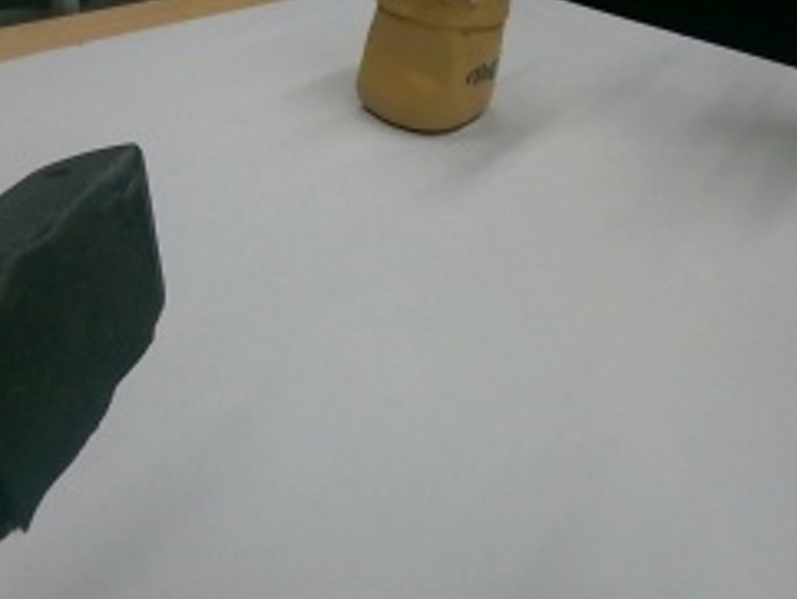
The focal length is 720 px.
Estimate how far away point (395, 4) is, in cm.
37.2
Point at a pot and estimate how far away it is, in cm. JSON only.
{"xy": [431, 44], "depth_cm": 37.3}
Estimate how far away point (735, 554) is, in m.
0.202
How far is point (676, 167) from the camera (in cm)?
40.8
